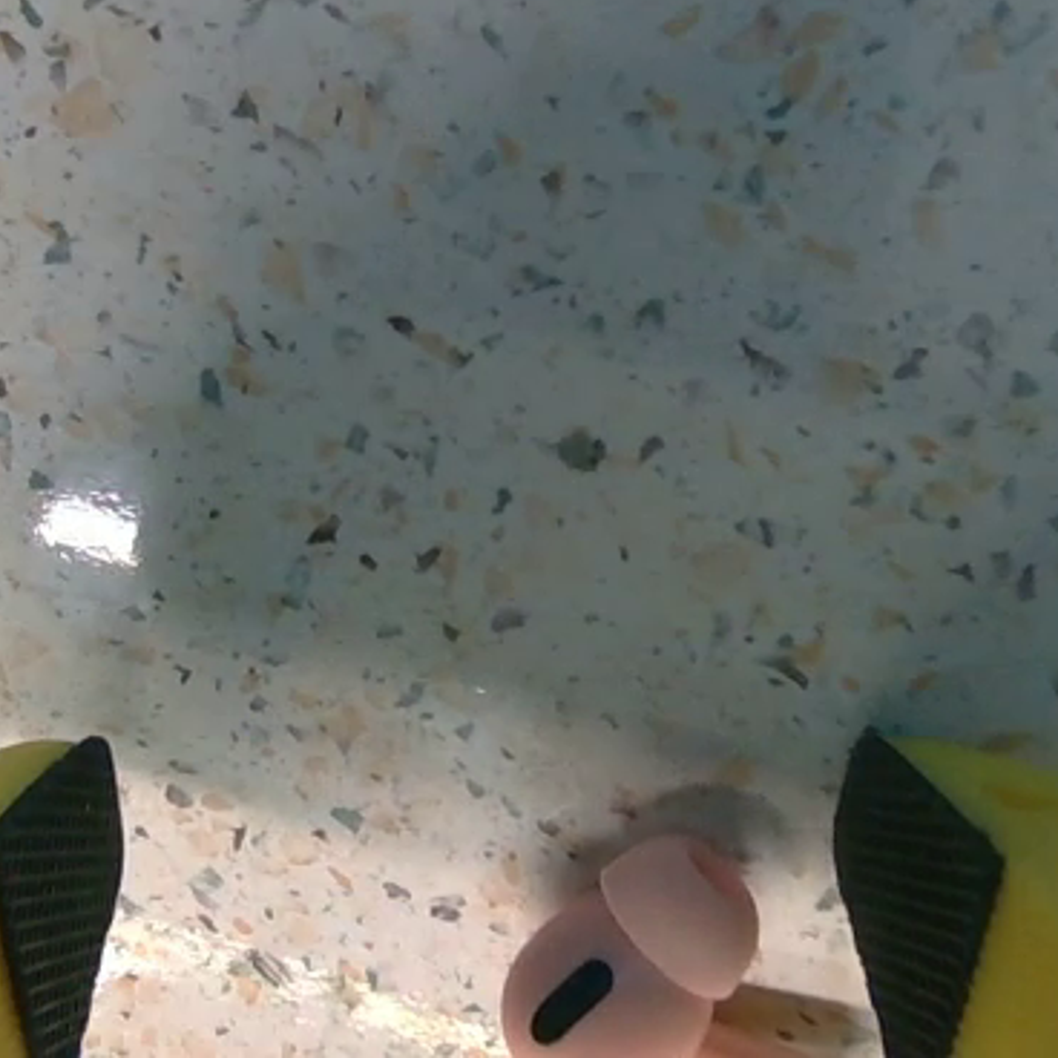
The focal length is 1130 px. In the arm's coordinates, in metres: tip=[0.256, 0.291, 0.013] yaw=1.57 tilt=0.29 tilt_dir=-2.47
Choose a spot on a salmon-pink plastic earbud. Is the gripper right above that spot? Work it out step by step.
Salmon-pink plastic earbud: pixel (625, 970)
Where the gripper would land: (487, 764)
Error right in the image ≈ 0.012 m
Error up in the image ≈ -0.013 m
Image right, in the arm's axes = (cos(yaw), sin(yaw)) = (cos(1.57), sin(1.57)) = (0.001, 1.000)
Image up, in the arm's axes = (-sin(yaw), cos(yaw)) = (-1.000, 0.001)
Move = error right × image right + error up × image up = 0.012 × (0.001, 1.000) + (-0.013) × (-1.000, 0.001) = (0.013, 0.012) m
Target = tip + move = (0.256, 0.291) + (0.013, 0.012) = (0.269, 0.303) m
Length of the move = √(0.013² + 0.012²) = 0.018 m
Lined up (within 0.02 m)? 0.018 < 0.02, so yes
